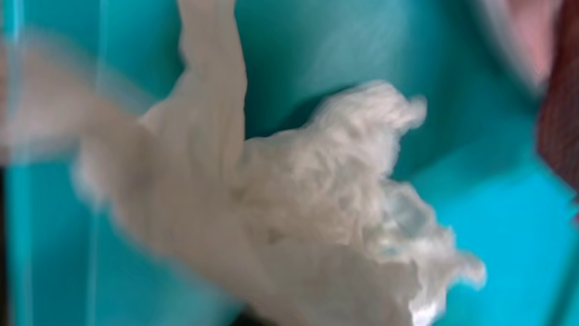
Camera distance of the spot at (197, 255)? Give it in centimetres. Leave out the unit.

9.0

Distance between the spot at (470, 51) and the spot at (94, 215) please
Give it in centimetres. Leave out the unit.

13.8

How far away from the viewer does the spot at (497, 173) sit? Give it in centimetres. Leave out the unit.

10.8

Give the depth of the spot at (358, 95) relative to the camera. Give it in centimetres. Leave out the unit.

9.6

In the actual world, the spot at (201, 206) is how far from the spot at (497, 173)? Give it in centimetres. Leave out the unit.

10.4

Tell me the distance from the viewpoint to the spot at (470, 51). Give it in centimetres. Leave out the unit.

9.6

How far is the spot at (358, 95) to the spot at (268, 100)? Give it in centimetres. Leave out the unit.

2.9

